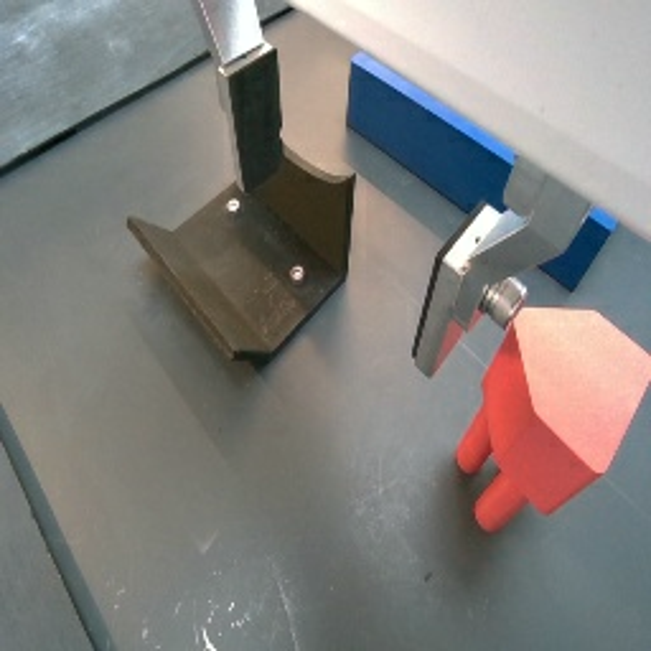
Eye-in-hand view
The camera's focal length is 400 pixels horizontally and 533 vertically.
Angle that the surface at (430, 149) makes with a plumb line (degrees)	1°
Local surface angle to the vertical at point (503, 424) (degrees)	2°
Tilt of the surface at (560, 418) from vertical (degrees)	87°
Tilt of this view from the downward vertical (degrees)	34°
